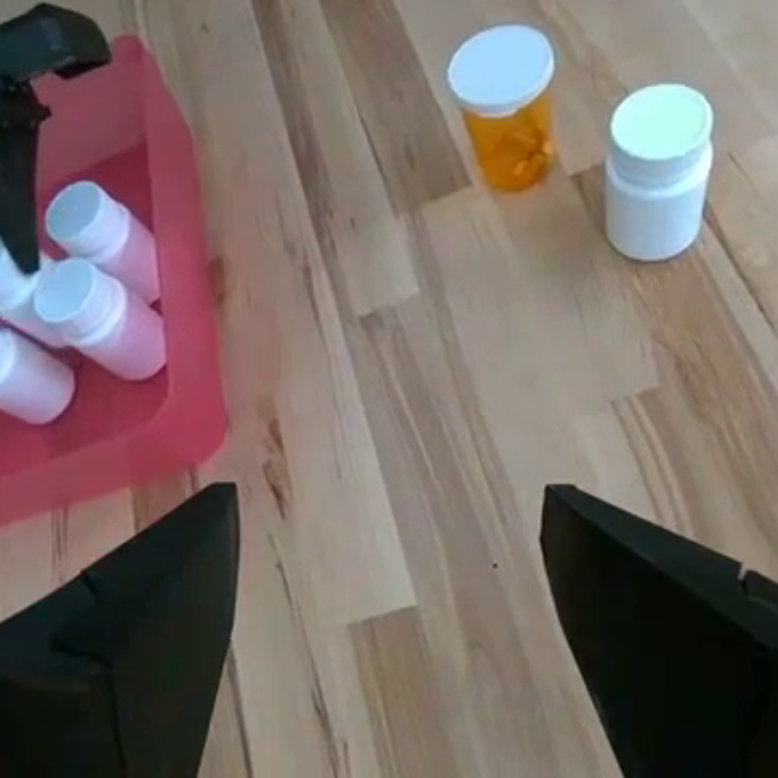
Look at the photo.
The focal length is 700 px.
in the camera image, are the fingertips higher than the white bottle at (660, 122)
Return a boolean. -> False
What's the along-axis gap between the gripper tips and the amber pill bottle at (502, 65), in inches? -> About 9.4 inches
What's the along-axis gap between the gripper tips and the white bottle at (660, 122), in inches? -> About 7.3 inches
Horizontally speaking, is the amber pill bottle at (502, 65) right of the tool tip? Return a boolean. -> True
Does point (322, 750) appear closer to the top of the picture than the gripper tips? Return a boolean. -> False
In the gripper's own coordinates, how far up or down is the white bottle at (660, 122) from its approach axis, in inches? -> 2.3 inches up
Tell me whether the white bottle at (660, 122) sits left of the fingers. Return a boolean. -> False
